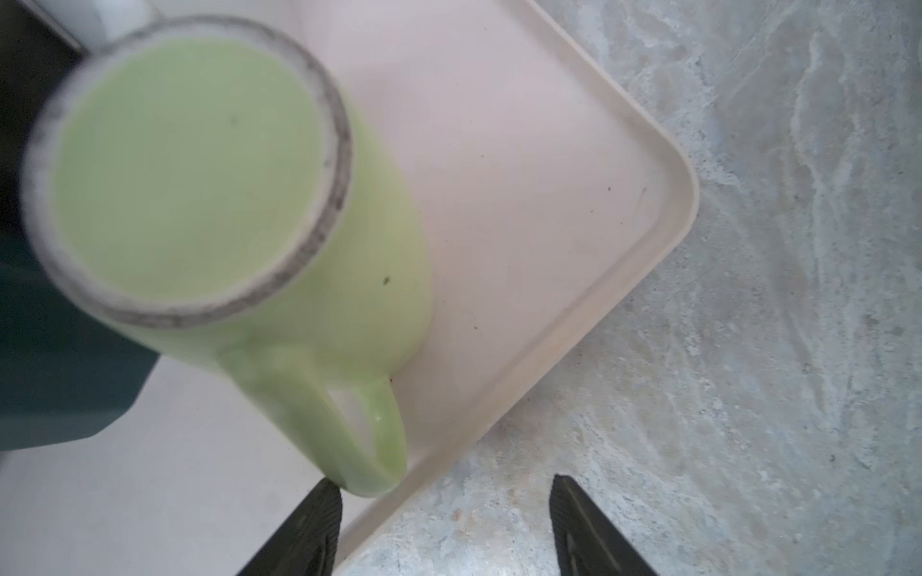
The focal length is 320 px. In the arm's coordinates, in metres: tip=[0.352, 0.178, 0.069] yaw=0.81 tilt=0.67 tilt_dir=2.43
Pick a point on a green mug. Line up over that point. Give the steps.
Green mug: pixel (171, 212)
Going straight down, the gripper lands at: (444, 456)
Offset right in the image ≈ -0.046 m
Offset up in the image ≈ 0.058 m
Image right, in the arm's axes = (cos(yaw), sin(yaw)) = (cos(0.81), sin(0.81)) = (0.689, 0.724)
Image up, in the arm's axes = (-sin(yaw), cos(yaw)) = (-0.724, 0.689)
Move = offset right × image right + offset up × image up = -0.046 × (0.689, 0.724) + 0.058 × (-0.724, 0.689) = (-0.074, 0.007) m
Goal = tip + move = (0.352, 0.178) + (-0.074, 0.007) = (0.278, 0.185) m
Distance to move = √((-0.074)² + 0.007²) = 0.074 m
Lined up already (within 0.02 m)? 0.074 ≥ 0.02, so no
